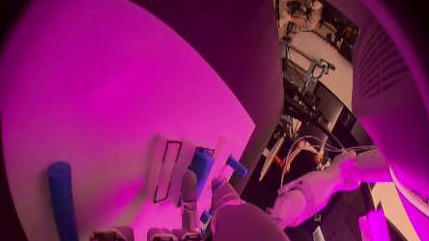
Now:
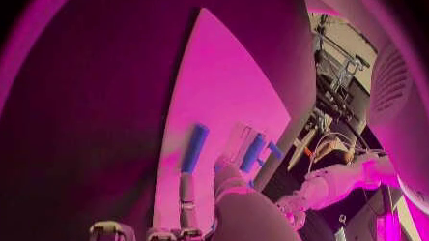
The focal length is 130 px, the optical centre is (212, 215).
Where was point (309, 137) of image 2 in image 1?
[278, 146]
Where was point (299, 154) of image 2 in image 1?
[269, 164]
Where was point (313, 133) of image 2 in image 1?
[282, 140]
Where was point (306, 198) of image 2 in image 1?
[282, 217]
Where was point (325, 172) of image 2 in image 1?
[300, 183]
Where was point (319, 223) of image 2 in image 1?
[295, 227]
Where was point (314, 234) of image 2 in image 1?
[292, 240]
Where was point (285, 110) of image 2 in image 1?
[246, 116]
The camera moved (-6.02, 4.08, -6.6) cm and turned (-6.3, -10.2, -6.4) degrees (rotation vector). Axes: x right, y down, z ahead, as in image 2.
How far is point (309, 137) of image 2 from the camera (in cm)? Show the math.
Same point in image 1: (278, 146)
Lens distortion: too large to triangulate
Estimated depth ≈ 121.9 cm
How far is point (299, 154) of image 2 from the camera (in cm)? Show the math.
Same point in image 1: (269, 164)
Lens distortion: too large to triangulate
Estimated depth ≈ 135.2 cm
